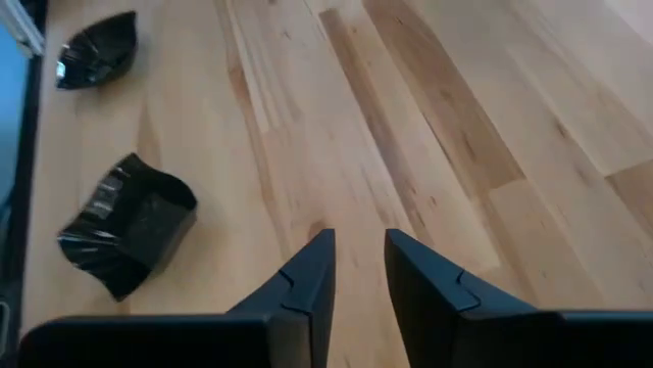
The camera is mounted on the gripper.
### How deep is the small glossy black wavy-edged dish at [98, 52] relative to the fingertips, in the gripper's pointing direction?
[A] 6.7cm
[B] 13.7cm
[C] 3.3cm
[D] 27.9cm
D

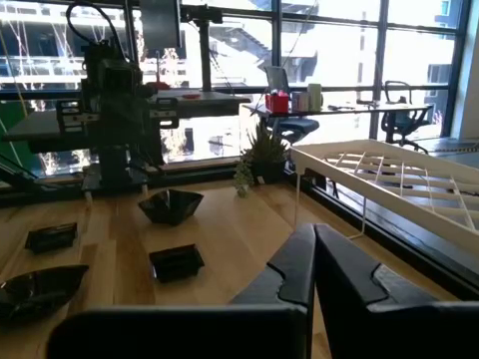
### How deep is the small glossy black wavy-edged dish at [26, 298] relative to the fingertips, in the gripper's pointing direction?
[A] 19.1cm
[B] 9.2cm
A

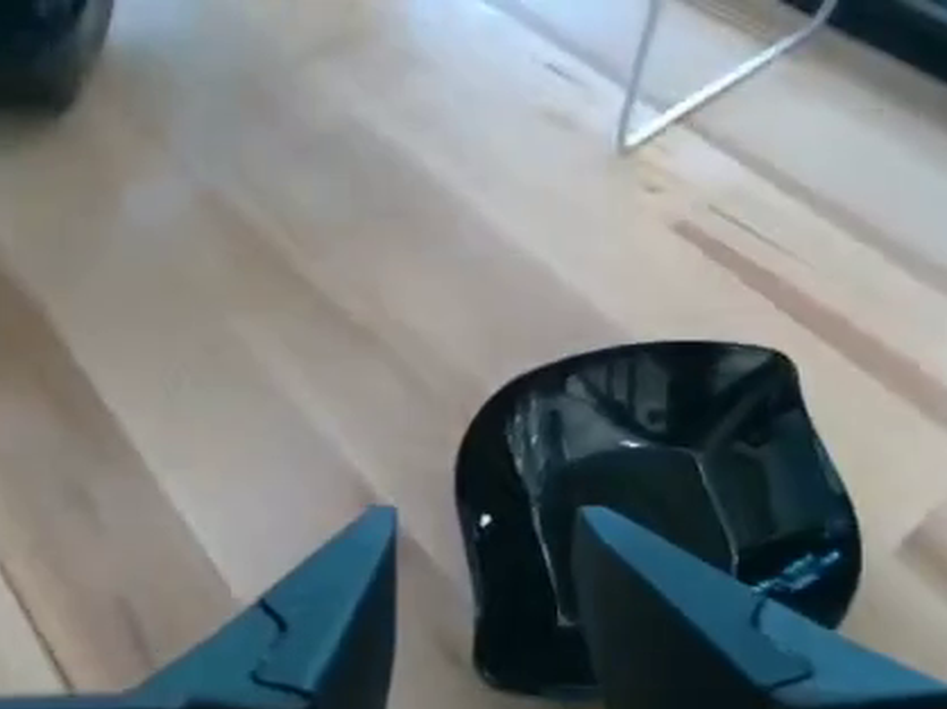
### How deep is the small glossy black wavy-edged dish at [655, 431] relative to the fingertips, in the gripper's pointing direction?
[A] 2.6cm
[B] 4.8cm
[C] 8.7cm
B

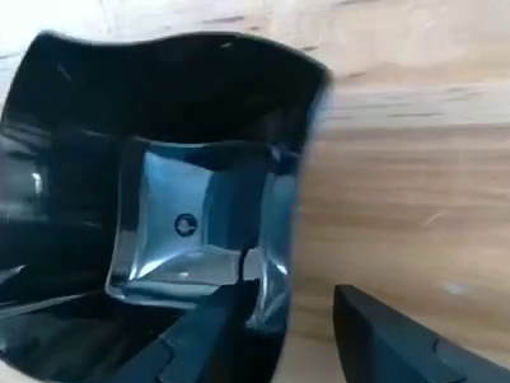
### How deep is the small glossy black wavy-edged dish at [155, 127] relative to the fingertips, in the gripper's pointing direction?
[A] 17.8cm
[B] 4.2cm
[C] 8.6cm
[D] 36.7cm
B

